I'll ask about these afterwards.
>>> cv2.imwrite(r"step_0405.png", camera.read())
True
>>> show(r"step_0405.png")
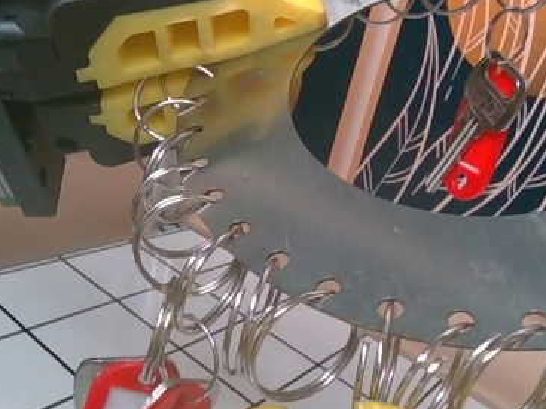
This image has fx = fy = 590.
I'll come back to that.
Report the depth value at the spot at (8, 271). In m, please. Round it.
0.64 meters
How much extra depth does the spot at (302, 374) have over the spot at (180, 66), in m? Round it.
0.43 meters
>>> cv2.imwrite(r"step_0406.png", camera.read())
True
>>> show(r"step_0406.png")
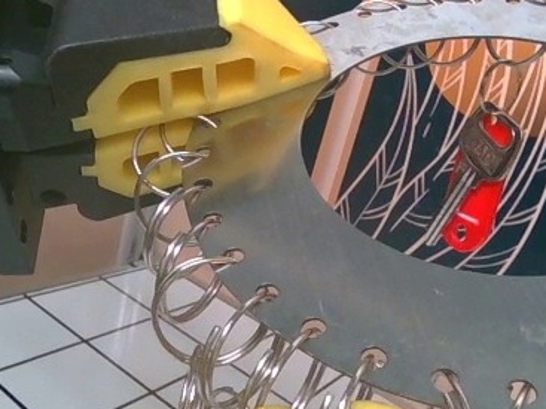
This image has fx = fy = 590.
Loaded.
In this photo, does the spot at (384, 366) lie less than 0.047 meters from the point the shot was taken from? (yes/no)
No
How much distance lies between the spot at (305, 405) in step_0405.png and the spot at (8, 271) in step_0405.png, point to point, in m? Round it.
0.34 meters
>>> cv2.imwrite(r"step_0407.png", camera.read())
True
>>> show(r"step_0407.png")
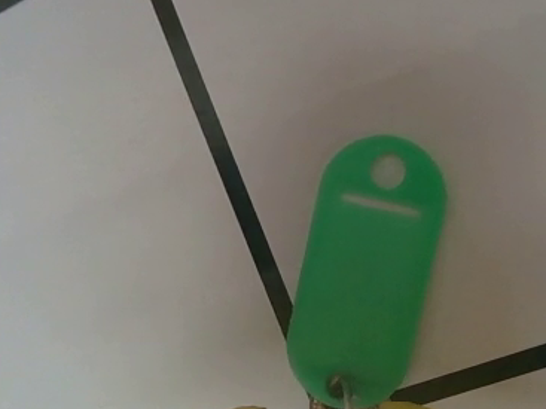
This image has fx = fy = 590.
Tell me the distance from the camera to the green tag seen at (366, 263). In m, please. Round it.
0.10 meters
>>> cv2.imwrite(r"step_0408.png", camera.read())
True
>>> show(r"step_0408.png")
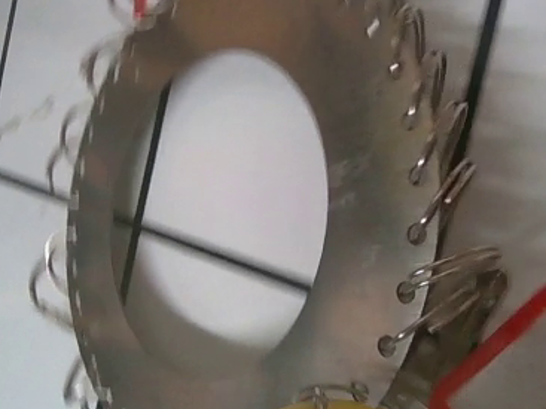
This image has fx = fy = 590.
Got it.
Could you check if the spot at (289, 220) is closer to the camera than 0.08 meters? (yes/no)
No
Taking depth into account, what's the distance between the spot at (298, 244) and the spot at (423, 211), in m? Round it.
0.04 meters
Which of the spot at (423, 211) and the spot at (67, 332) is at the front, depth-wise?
The spot at (423, 211)
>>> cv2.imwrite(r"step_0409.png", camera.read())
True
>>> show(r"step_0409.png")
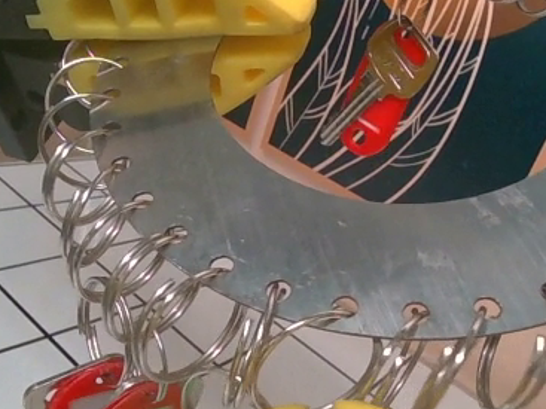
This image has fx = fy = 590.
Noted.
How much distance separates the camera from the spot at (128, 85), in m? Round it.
0.14 meters
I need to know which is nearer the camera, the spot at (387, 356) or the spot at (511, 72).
The spot at (387, 356)
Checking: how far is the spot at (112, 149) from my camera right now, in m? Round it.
0.12 meters
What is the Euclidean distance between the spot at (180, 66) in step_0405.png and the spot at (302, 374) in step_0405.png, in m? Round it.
0.48 meters
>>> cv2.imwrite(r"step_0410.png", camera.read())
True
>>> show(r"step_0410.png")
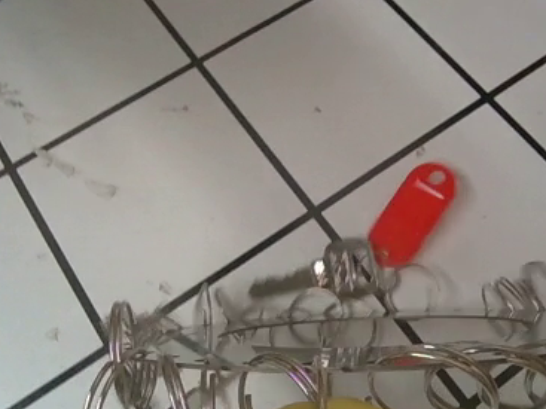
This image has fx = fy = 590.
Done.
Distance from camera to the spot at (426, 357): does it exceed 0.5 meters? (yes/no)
No
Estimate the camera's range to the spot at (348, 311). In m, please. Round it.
0.23 meters
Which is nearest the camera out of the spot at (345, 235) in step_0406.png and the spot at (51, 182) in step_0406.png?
The spot at (345, 235) in step_0406.png
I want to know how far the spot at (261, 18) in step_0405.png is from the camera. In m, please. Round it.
0.15 meters
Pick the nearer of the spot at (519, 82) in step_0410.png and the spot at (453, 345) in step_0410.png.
The spot at (453, 345) in step_0410.png
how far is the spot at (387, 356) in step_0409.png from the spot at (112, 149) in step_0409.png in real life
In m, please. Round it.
0.07 meters
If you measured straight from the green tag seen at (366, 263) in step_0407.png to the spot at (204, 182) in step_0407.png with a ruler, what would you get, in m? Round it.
0.03 meters
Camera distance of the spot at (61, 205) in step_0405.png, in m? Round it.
0.75 meters
